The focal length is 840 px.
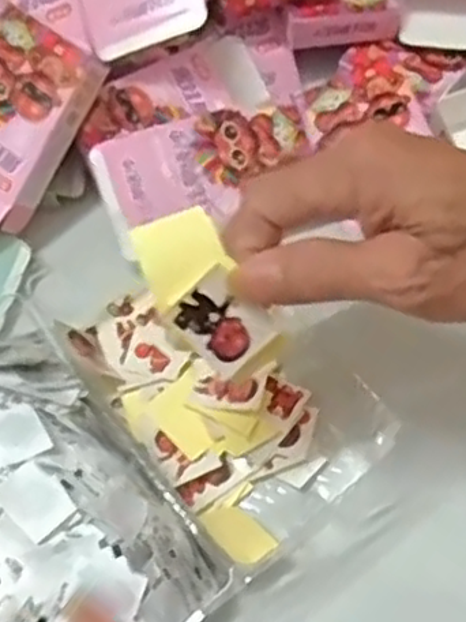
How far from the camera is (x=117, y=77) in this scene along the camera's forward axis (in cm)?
49.6

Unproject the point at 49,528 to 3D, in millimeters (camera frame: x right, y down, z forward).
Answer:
(-80, 95, 358)

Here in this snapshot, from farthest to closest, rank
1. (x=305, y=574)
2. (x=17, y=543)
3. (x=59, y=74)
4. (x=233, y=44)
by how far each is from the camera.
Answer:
1. (x=233, y=44)
2. (x=59, y=74)
3. (x=305, y=574)
4. (x=17, y=543)

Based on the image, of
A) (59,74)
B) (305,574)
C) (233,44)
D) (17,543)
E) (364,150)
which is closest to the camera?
(364,150)

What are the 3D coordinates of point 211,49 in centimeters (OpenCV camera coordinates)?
(-1.2, -15.2, 52.0)

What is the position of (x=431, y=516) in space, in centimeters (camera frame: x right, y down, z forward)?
(10.0, 10.4, 40.9)

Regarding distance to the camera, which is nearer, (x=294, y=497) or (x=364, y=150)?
(x=364, y=150)

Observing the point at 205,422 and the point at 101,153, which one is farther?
the point at 101,153

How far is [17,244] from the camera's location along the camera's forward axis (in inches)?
18.84

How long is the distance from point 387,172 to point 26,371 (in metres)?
0.213

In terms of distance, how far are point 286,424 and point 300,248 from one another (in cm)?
13.9

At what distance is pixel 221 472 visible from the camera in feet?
1.366

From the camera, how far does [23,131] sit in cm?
46.5

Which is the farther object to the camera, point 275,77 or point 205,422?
point 275,77

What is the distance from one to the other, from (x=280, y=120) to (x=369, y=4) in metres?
0.097

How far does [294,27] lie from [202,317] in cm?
26.2

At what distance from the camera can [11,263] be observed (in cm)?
47.6

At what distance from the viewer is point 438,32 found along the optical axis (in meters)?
0.543

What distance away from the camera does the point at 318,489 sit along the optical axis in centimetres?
42.2

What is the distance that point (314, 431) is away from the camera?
428 millimetres

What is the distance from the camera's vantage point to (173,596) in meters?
0.355

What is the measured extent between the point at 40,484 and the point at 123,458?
0.139 ft

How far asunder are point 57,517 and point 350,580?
0.477 ft
